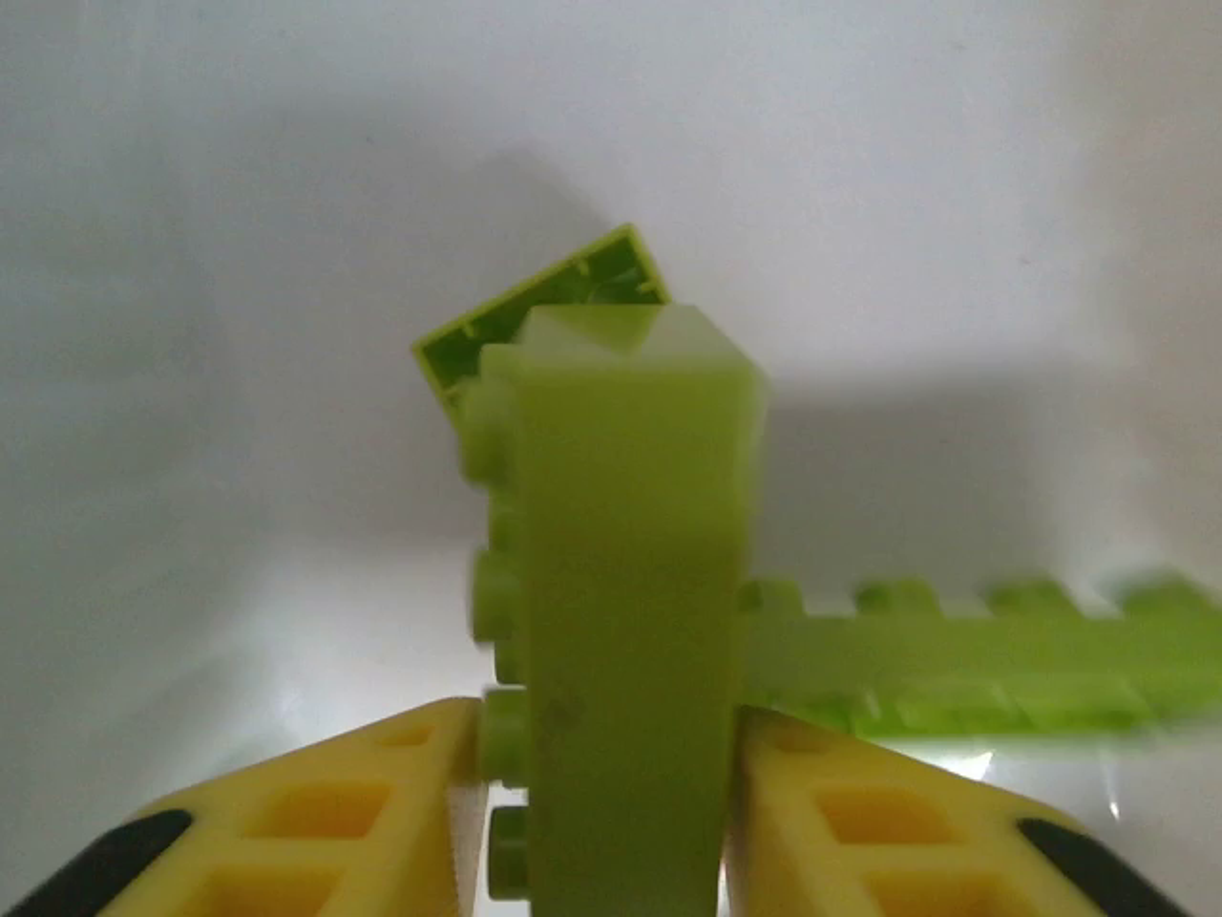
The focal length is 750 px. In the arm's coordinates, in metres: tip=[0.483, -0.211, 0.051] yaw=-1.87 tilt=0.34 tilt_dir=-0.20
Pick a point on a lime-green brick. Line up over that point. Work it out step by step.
Lime-green brick: pixel (621, 575)
Going straight down, the gripper lands at: (604, 739)
Gap right in the image: about 0.003 m
Gap up in the image: about 0.029 m
Image right, in the arm's axes = (cos(yaw), sin(yaw)) = (cos(-1.87), sin(-1.87)) = (-0.295, -0.956)
Image up, in the arm's axes = (-sin(yaw), cos(yaw)) = (0.956, -0.295)
Move = gap right * image right + gap up * image up = 0.003 * (-0.295, -0.956) + 0.029 * (0.956, -0.295) = (0.027, -0.011) m
Goal = tip + move = (0.483, -0.211) + (0.027, -0.011) = (0.510, -0.222) m
Distance to move = sqrt(0.027^2 + (-0.011)^2) = 0.029 m
Lined up before the move (within 0.02 m)? 0.029 >= 0.02, so no
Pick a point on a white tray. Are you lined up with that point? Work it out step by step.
White tray: pixel (917, 213)
Going straight down, the gripper lands at: (604, 739)
Gap right in the image: about 0.044 m
Gap up in the image: about 0.069 m
Image right, in the arm's axes = (cos(yaw), sin(yaw)) = (cos(-1.87), sin(-1.87)) = (-0.295, -0.956)
Image up, in the arm's axes = (-sin(yaw), cos(yaw)) = (0.956, -0.295)
Move = gap right * image right + gap up * image up = 0.044 * (-0.295, -0.956) + 0.069 * (0.956, -0.295) = (0.053, -0.062) m
Goal = tip + move = (0.483, -0.211) + (0.053, -0.062) = (0.536, -0.273) m
Distance to move = sqrt(0.053^2 + (-0.062)^2) = 0.082 m
Lined up (within 0.02 m)? 0.082 >= 0.02, so no
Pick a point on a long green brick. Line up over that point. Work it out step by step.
Long green brick: pixel (993, 652)
Going straight down, the gripper lands at: (604, 739)
Gap right in the image: about 0.045 m
Gap up in the image: about 0.015 m
Image right, in the arm's axes = (cos(yaw), sin(yaw)) = (cos(-1.87), sin(-1.87)) = (-0.295, -0.956)
Image up, in the arm's axes = (-sin(yaw), cos(yaw)) = (0.956, -0.295)
Move = gap right * image right + gap up * image up = 0.045 * (-0.295, -0.956) + 0.015 * (0.956, -0.295) = (0.001, -0.047) m
Goal = tip + move = (0.483, -0.211) + (0.001, -0.047) = (0.484, -0.258) m
Distance to move = sqrt(0.001^2 + (-0.047)^2) = 0.047 m
Lined up before the move (within 0.02 m)? 0.047 >= 0.02, so no
